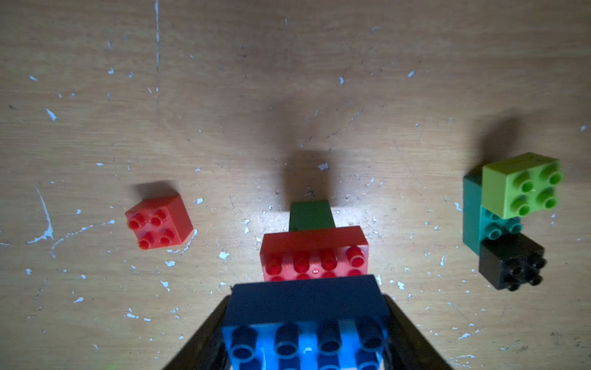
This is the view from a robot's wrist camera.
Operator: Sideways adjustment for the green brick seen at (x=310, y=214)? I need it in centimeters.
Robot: 0.6 to the right
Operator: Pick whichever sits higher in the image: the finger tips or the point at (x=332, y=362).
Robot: The finger tips
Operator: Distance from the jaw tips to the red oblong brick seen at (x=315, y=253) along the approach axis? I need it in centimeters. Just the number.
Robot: 2.5
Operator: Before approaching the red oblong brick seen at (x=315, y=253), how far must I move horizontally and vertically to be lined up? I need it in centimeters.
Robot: 0.7 to the right / 0.6 up
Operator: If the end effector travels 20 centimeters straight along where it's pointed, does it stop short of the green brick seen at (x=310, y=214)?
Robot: Nope
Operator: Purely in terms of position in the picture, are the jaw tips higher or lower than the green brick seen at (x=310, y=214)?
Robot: Lower
